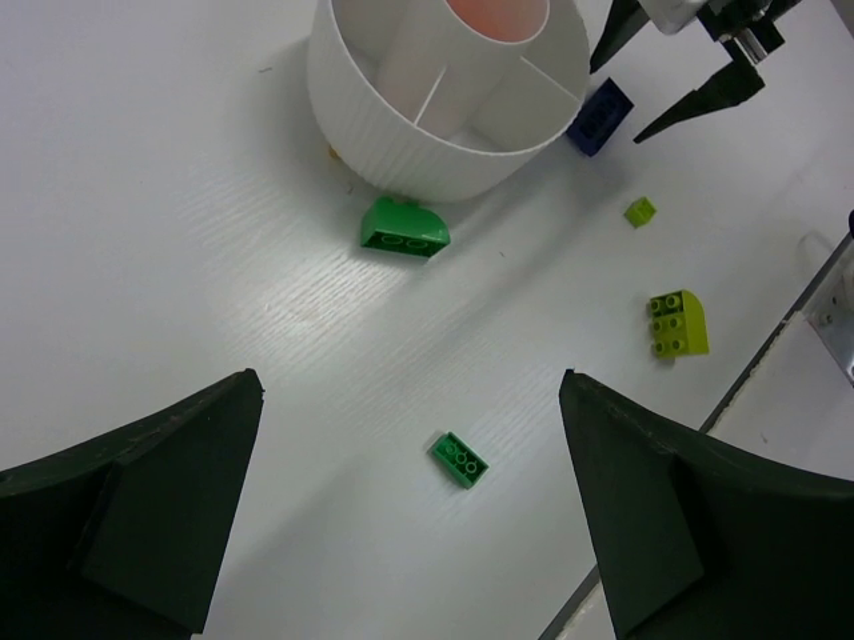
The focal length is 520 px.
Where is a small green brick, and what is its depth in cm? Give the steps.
Position in the image: (459, 458)
Opposite edges: (437, 438), (477, 479)
Size in pixels = sqrt((477 - 437)^2 + (479 - 438)^2) = 57 px
Physical size: about 3.6 cm
Depth = focal length * physical size / size in pixels = 520 * 3.6 / 57 = 32.8 cm
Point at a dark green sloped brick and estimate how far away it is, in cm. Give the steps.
Position in the image: (404, 228)
Opposite edges: (362, 219), (448, 234)
Size in pixels = sqrt((448 - 362)^2 + (234 - 219)^2) = 87 px
Physical size: about 5.2 cm
Depth = focal length * physical size / size in pixels = 520 * 5.2 / 87 = 31.1 cm
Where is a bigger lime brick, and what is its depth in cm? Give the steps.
Position in the image: (678, 324)
Opposite edges: (672, 293), (682, 356)
Size in pixels = sqrt((682 - 672)^2 + (356 - 293)^2) = 64 px
Physical size: about 4.7 cm
Depth = focal length * physical size / size in pixels = 520 * 4.7 / 64 = 38.2 cm
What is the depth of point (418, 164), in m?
0.27
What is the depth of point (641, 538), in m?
0.09
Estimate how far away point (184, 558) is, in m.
0.10
